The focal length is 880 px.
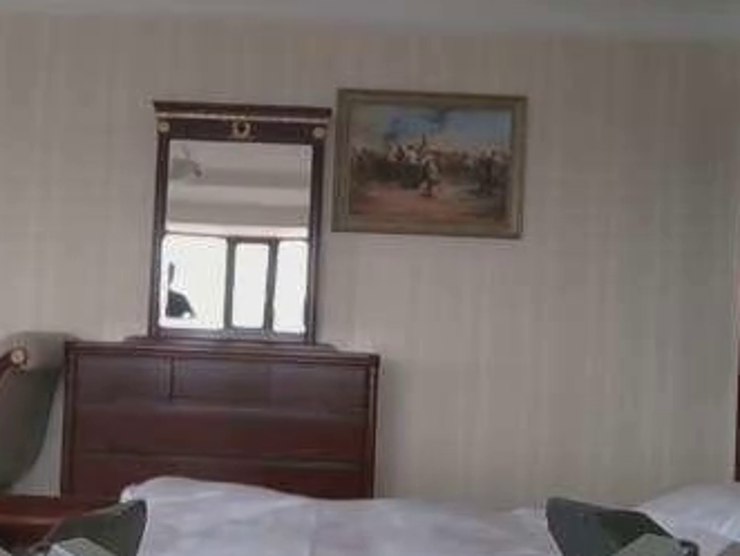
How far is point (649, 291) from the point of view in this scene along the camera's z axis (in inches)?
150.96

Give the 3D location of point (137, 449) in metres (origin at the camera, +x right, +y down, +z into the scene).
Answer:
(-0.850, 0.629, 3.137)

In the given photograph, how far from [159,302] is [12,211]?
0.744 m

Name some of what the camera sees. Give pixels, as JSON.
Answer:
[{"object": "mirror", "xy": [240, 228]}]

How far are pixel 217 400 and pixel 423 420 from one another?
962 millimetres

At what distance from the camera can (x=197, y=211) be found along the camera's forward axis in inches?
143.78

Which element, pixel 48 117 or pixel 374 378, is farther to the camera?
pixel 48 117

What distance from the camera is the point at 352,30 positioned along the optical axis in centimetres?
380.3

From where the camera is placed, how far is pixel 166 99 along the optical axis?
3706 mm

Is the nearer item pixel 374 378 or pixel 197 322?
pixel 374 378

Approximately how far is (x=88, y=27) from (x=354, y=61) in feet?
3.745

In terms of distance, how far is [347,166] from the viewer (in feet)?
12.310

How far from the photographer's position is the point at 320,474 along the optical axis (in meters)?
3.192

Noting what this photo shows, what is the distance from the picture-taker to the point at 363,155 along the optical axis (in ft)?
12.338

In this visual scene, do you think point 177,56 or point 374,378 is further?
point 177,56

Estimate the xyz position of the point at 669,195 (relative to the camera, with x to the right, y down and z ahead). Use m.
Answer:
(1.266, -0.348, 3.869)

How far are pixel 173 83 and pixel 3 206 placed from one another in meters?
0.888

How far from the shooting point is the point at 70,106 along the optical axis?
12.068ft
